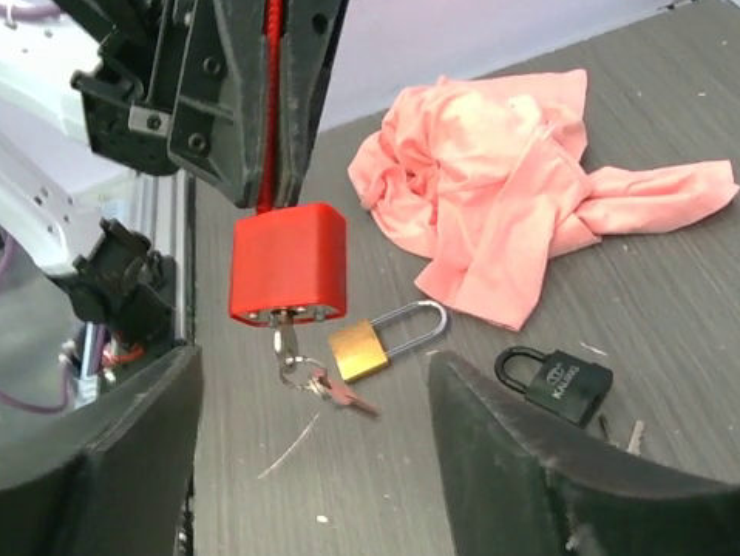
| estimated depth of the key @ (288, 342) (cm) | 17.8 |
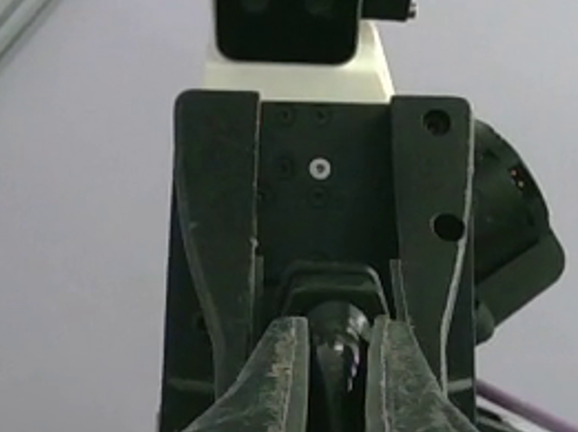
| estimated depth of the spot at pixel (510, 103) (cm) | 74.7 |
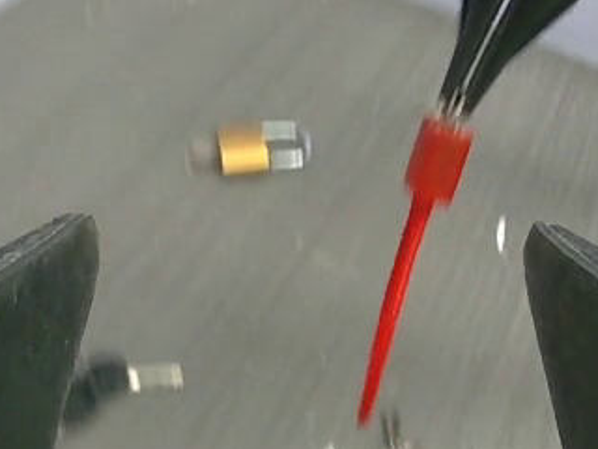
| estimated depth of the red lock @ (432, 159) (cm) | 28.4 |
